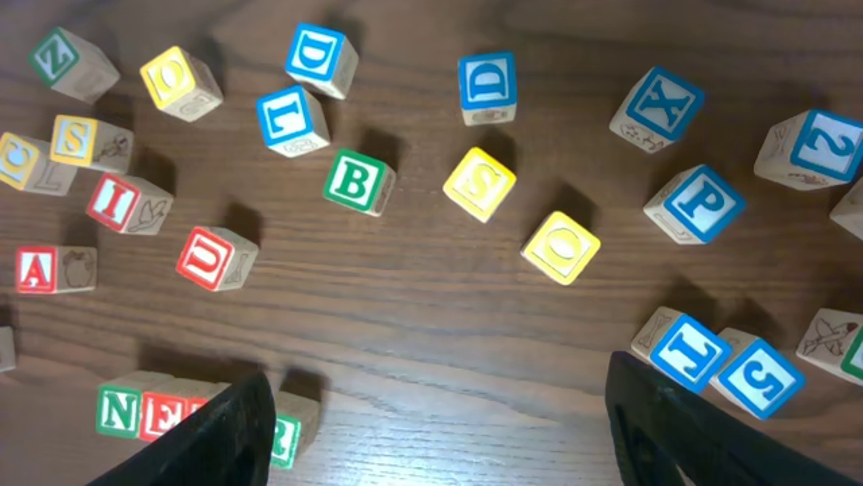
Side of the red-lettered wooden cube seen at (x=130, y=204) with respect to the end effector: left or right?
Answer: left
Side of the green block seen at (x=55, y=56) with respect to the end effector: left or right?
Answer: left
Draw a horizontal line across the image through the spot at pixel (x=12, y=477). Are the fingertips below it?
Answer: no
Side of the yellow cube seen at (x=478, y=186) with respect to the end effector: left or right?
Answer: right
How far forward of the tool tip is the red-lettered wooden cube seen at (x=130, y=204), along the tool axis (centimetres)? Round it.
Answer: 18
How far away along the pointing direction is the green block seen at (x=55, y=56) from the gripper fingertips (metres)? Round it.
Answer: 0.23
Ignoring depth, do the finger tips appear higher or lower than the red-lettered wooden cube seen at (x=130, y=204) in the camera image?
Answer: lower
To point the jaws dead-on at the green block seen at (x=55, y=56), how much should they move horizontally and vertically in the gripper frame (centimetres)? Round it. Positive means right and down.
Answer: (-24, -6)
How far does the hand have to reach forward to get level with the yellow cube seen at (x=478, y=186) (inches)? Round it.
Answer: 6
